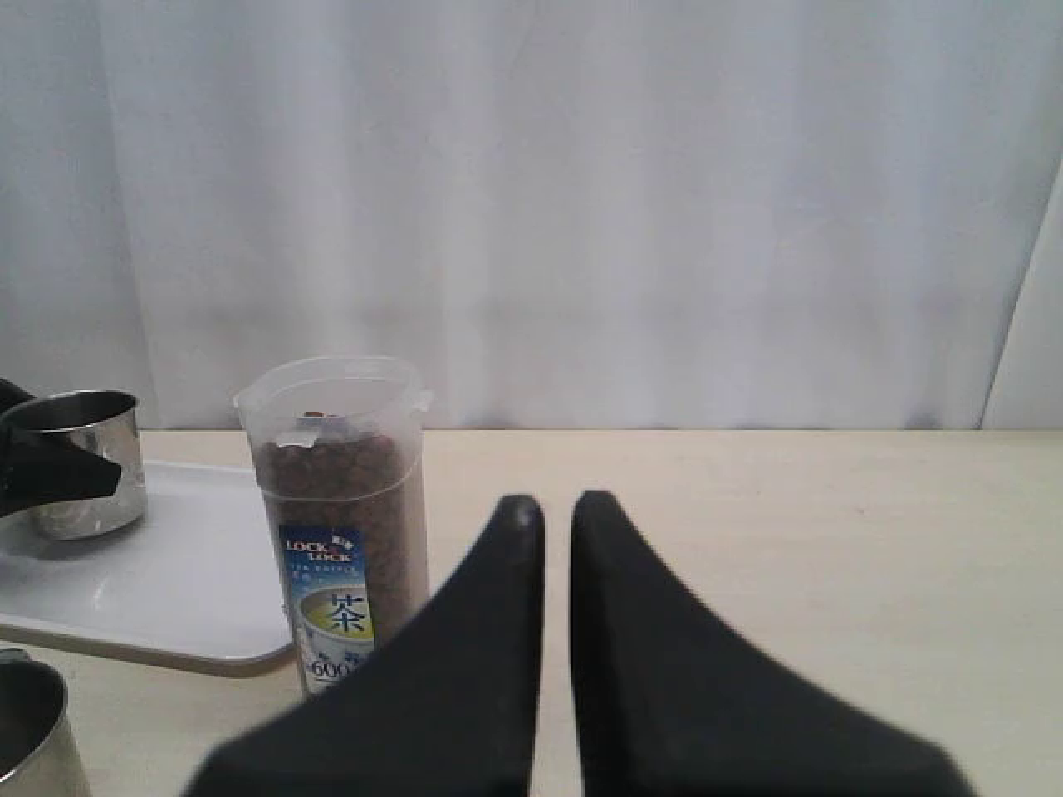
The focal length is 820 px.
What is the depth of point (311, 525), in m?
0.366
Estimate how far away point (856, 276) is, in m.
0.675
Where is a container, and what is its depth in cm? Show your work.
Pixel: (341, 515)
Edge pixels: (272, 535), (422, 501)
Apparent size = √((422 − 272)² + (535 − 501)²) = 154 px
Real size ≈ 7.0 cm
Depth = focal length × real size ÷ apparent size = 820 × 7.0 ÷ 154 = 37.3 cm
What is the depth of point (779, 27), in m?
0.599
